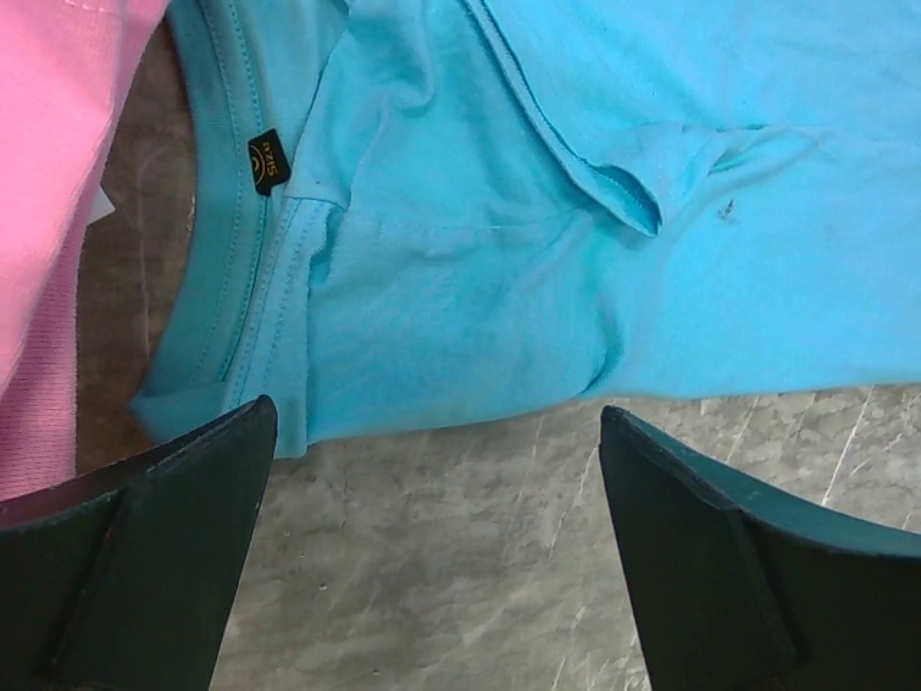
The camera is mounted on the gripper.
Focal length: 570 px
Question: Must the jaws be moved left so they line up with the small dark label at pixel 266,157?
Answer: Yes.

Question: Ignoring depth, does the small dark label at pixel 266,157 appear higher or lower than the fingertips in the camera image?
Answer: Higher.

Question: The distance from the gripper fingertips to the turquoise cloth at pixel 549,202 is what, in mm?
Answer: 108

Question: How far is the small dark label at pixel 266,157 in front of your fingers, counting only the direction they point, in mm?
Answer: 78

